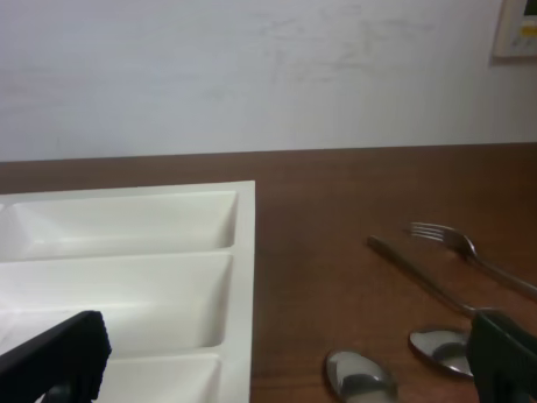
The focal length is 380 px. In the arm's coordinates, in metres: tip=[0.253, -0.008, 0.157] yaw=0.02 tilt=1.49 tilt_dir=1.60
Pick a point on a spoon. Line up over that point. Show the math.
Spoon: at (362, 383)
Where the gripper would land: below the image
Error right in the image ≈ 0.050 m
Error up in the image ≈ 0.099 m
Image right, in the arm's axes = (cos(yaw), sin(yaw)) = (cos(0.02), sin(0.02)) = (1.000, 0.020)
Image up, in the arm's axes = (-sin(yaw), cos(yaw)) = (-0.020, 1.000)
Move = error right × image right + error up × image up = 0.050 × (1.000, 0.020) + 0.099 × (-0.020, 1.000) = (0.048, 0.100) m
Target = tip + move = (0.253, -0.008) + (0.048, 0.100) = (0.301, 0.092) m
Length of the move = √(0.048² + 0.100²) = 0.111 m
Lined up before moving (within 0.02 m)? 0.111 ≥ 0.02, so no
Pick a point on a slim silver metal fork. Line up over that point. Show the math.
Slim silver metal fork: at (432, 232)
Where the gripper would land: below the image
Error right in the image ≈ 0.157 m
Error up in the image ≈ 0.274 m
Image right, in the arm's axes = (cos(yaw), sin(yaw)) = (cos(0.02), sin(0.02)) = (1.000, 0.020)
Image up, in the arm's axes = (-sin(yaw), cos(yaw)) = (-0.020, 1.000)
Move = error right × image right + error up × image up = 0.157 × (1.000, 0.020) + 0.274 × (-0.020, 1.000) = (0.152, 0.277) m
Target = tip + move = (0.253, -0.008) + (0.152, 0.277) = (0.405, 0.269) m
Length of the move = √(0.152² + 0.277²) = 0.316 m
Lined up before moving (within 0.02 m)? 0.316 ≥ 0.02, so no
